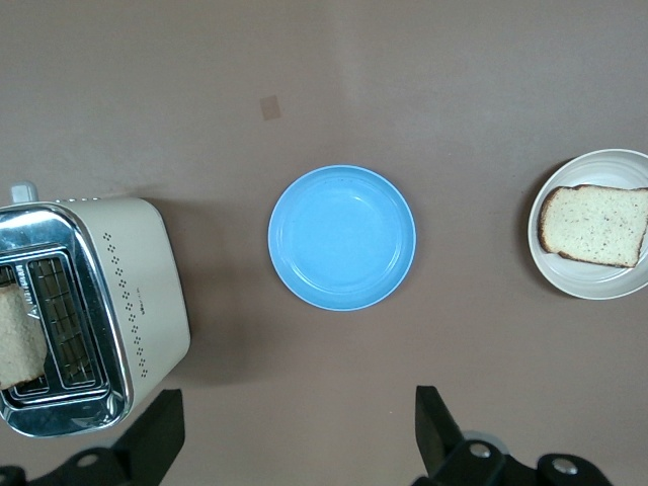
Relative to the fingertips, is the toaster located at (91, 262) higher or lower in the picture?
higher
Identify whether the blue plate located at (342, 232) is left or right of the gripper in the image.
right
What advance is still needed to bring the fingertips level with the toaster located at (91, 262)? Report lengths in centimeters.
22.8 centimeters
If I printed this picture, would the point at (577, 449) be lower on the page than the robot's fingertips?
yes
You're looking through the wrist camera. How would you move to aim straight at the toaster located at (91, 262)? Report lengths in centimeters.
22.6 centimeters left / 2.7 centimeters up
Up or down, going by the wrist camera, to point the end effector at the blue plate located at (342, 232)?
up
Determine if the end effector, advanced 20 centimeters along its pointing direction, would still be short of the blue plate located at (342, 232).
yes
